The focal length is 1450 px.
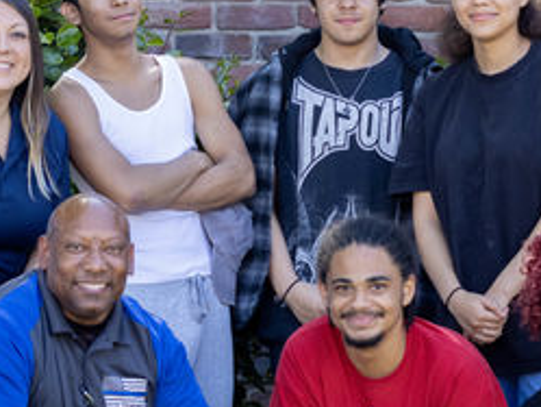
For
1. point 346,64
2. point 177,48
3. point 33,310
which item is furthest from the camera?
point 177,48

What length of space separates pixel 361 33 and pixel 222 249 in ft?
2.70

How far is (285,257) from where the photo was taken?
4.66m

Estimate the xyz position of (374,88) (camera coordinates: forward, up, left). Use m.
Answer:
(4.66, 0.37, -0.33)

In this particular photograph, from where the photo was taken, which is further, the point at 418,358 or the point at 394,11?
the point at 394,11

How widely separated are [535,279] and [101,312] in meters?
1.20

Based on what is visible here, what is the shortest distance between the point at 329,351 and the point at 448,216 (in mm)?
561

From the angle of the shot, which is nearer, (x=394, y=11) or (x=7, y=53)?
(x=7, y=53)

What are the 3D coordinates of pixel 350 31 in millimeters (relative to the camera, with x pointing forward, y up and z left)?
(4631, 545, -255)

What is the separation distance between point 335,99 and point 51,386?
4.45 feet

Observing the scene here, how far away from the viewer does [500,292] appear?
4.22 m

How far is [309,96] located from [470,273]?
80cm

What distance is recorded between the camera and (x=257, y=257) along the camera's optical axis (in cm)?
470

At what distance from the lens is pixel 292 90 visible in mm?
4731

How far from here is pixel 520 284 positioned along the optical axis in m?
4.20

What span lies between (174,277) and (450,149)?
96cm

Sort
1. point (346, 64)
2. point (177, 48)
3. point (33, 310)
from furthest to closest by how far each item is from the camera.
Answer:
point (177, 48), point (346, 64), point (33, 310)

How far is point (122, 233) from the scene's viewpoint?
3.99 m

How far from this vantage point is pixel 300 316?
4.60 meters

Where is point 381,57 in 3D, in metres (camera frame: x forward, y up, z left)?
(4.74, 0.47, -0.36)

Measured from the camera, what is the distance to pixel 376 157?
15.1 ft

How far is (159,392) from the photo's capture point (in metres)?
4.16
